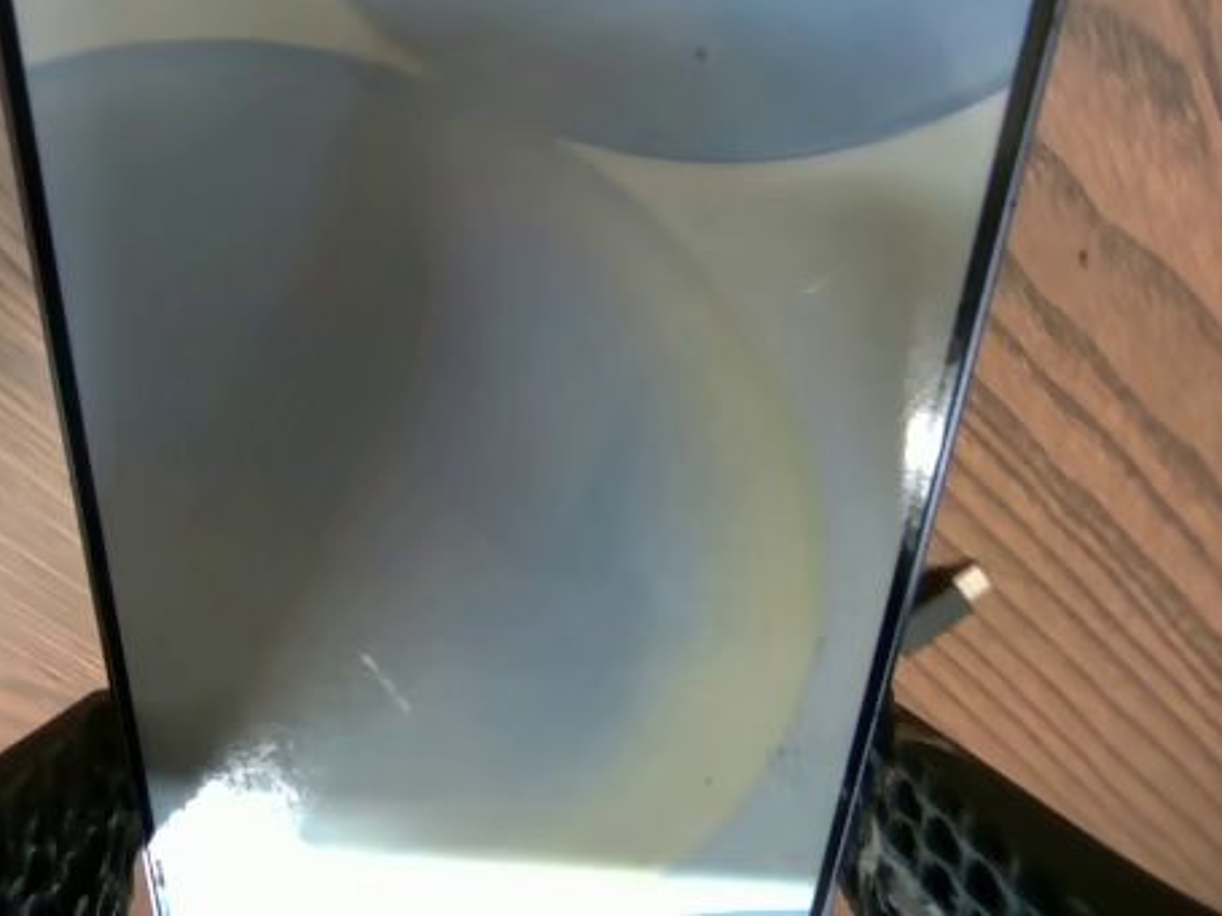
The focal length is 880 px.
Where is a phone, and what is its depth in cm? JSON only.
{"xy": [517, 226], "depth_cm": 6.4}
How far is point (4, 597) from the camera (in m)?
0.221
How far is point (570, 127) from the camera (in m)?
0.061
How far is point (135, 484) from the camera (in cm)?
7.3
